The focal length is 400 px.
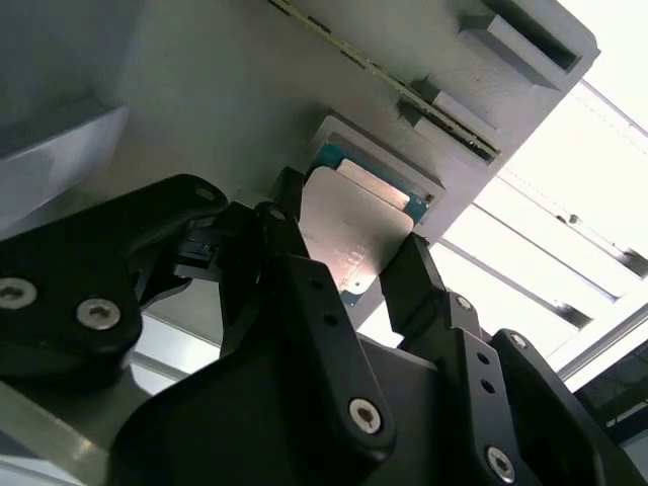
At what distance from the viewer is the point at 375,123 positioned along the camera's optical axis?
0.159 m

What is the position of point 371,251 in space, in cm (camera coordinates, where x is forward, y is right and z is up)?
(14.8, 1.8, -0.4)

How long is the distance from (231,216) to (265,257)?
2.4 cm

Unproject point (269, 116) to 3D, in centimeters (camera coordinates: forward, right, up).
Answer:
(15.9, -2.1, 4.9)

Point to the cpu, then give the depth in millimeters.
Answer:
(354, 228), 143 millimeters

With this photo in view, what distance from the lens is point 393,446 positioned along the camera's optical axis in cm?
6.0

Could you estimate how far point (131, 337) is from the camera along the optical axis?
6.2 centimetres

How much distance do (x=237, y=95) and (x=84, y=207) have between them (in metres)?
0.089

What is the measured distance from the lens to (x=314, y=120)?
159mm

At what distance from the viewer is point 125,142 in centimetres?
16.5

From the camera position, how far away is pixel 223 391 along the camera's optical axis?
0.213ft

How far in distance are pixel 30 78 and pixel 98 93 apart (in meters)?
0.026

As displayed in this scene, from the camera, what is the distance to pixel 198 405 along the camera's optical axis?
6.1cm

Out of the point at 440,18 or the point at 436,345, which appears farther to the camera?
the point at 440,18

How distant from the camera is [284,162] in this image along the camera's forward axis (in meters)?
0.168

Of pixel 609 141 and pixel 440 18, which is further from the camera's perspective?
pixel 609 141

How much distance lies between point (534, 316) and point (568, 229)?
0.172ft
